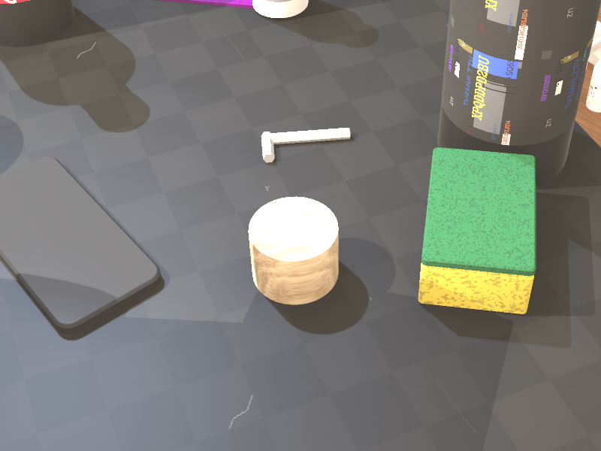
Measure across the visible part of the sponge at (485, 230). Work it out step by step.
True size ≈ 6.3 cm
Endpoints: (425, 224), (535, 235)
Size in the image = √((535 - 425)² + (235 - 224)²) = 111 px
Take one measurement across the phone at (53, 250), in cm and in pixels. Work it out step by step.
True size ≈ 7.2 cm
Endpoints: (18, 279), (104, 210)
Size in the image = √((104 - 18)² + (279 - 210)²) = 110 px
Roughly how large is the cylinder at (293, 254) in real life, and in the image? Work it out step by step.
True size ≈ 6.4 cm
Endpoints: (292, 197), (295, 303)
Size in the image = √((295 - 292)² + (303 - 197)²) = 106 px
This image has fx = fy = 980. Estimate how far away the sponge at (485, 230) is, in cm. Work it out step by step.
Distance = focal length · true size / size in the image = 980 · 6.3 / 111 = 55.6 cm
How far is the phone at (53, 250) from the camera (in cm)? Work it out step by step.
Distance = focal length · true size / size in the image = 980 · 7.2 / 110 = 64.1 cm
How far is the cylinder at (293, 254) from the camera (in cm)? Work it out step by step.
Distance = focal length · true size / size in the image = 980 · 6.4 / 106 = 59.2 cm
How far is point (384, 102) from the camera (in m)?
0.714
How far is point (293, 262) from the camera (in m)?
0.557
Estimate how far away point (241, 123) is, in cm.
70.2
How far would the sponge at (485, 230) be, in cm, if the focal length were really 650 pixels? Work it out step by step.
Distance = focal length · true size / size in the image = 650 · 6.3 / 111 = 36.9 cm
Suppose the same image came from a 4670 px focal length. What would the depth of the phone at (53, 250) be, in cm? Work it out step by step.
Distance = focal length · true size / size in the image = 4670 · 7.2 / 110 = 305.7 cm
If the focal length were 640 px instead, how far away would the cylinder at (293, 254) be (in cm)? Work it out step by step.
Distance = focal length · true size / size in the image = 640 · 6.4 / 106 = 38.6 cm
